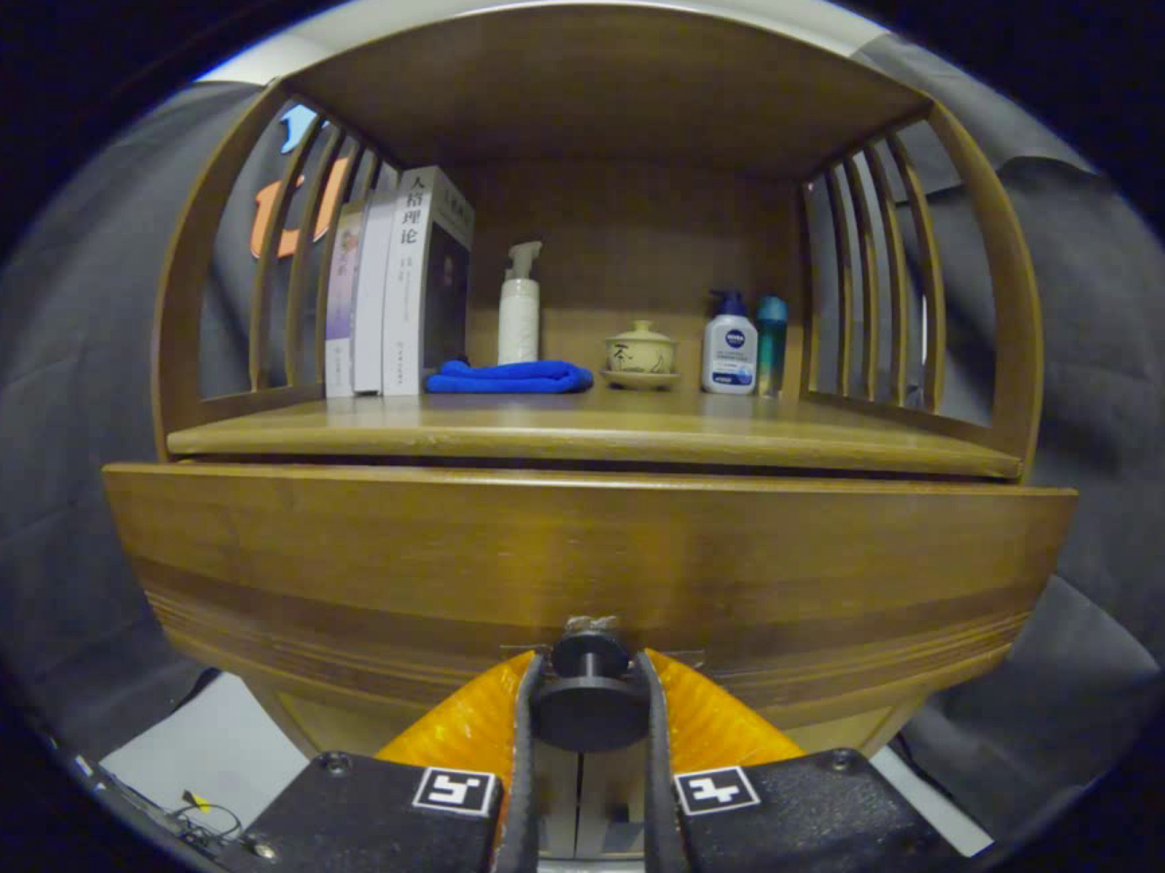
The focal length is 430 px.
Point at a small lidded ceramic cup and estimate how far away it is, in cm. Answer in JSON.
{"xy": [641, 351], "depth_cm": 41.1}
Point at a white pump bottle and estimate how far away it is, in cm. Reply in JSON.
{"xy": [518, 308], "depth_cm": 42.5}
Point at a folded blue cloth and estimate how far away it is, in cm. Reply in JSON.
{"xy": [510, 378], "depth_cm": 35.8}
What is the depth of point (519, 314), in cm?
42.7
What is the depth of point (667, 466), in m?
0.14
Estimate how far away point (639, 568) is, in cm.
13.5
